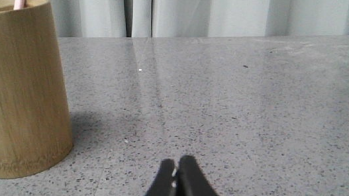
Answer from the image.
side-to-side offset of the bamboo cup seen at column 16, row 83 from fingertips
Roughly is fine.
Around 12 cm left.
Would the bamboo cup seen at column 16, row 83 remain out ahead of the end effector after it moves 20 cm forward? Reply YES or NO.
NO.
